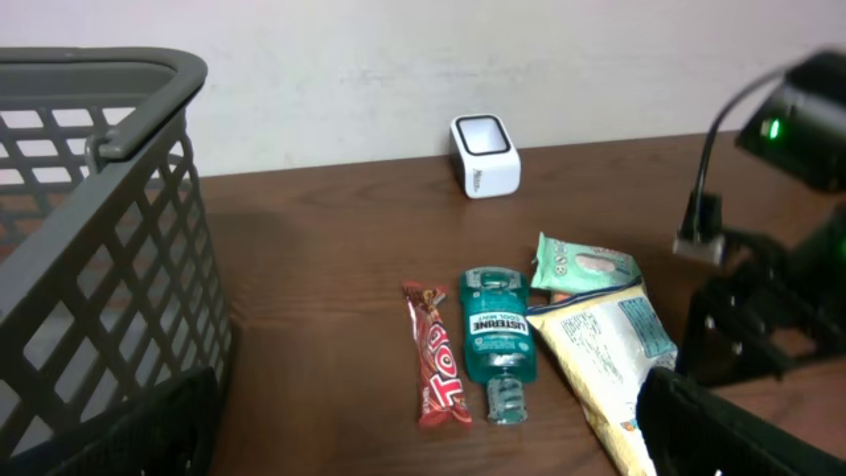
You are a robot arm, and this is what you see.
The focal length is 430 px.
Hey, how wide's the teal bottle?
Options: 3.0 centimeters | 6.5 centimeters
6.5 centimeters
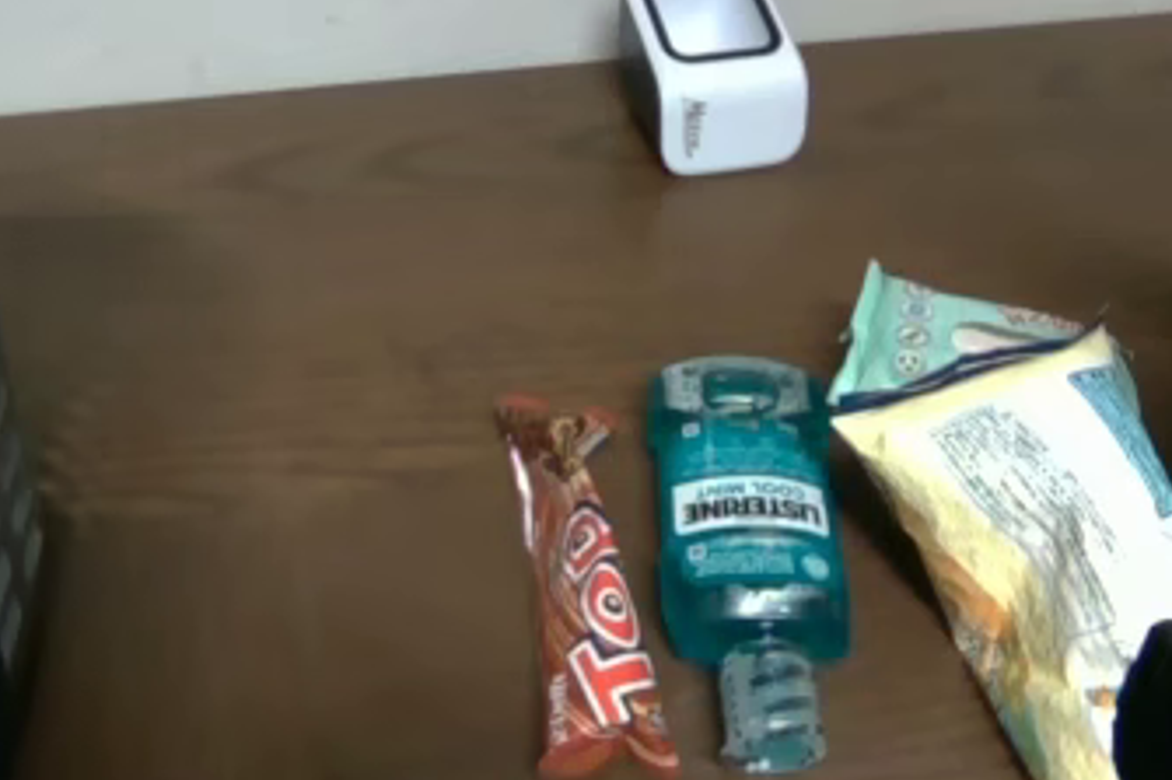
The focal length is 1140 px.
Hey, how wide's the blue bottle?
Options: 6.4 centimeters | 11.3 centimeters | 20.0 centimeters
6.4 centimeters
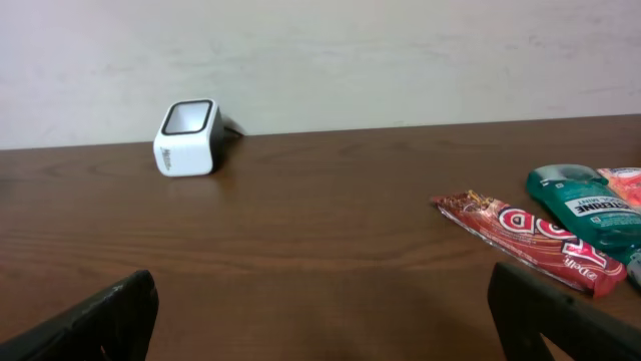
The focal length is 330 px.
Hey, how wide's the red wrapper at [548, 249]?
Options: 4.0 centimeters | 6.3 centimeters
4.0 centimeters
